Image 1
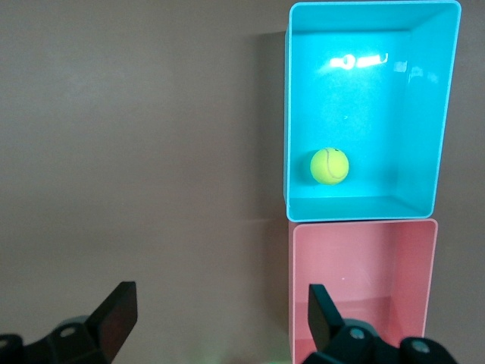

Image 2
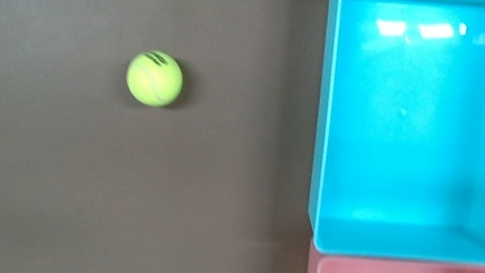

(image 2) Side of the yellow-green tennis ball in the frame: left.
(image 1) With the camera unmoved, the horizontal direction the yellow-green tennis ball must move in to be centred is left.
